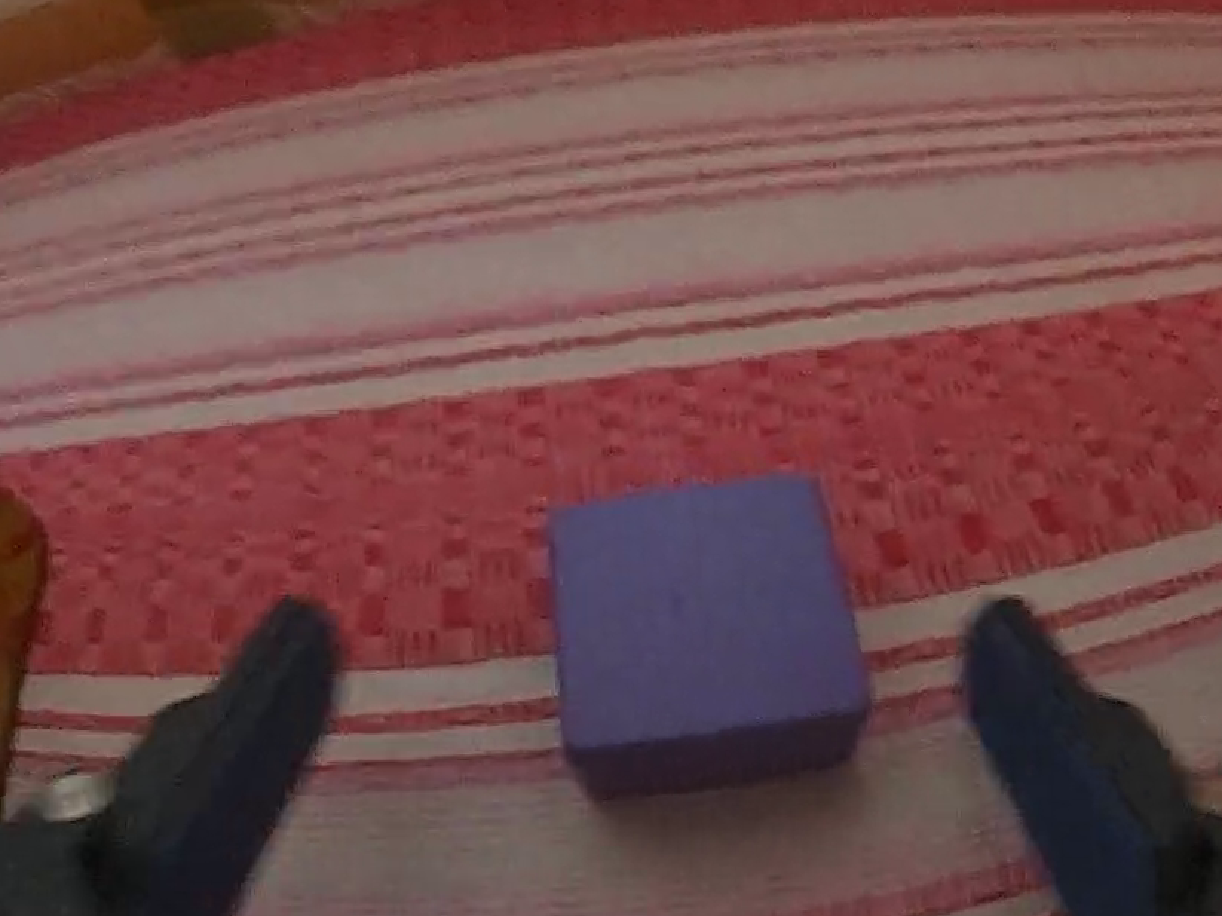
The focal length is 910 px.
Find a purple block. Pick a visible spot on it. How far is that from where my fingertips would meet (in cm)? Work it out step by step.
Where the fingertips would meet: pixel (643, 602), depth ≈ 13.1 cm
Purple block: pixel (708, 646), depth ≈ 10.9 cm
Forward = object depth − fingertip depth = 10.9 − 13.1 = -2.2 cm
Right of the fingertips ≈ 0.8 cm
Down from the fingertips ≈ 0.0 cm
Straight-line distance = √(forward² + right² + down²) = √((-2.2)² + 0.8² + 0.0²) = 2.3 cm
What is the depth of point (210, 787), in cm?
7.2
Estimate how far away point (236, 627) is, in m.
0.134
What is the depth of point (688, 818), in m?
0.111
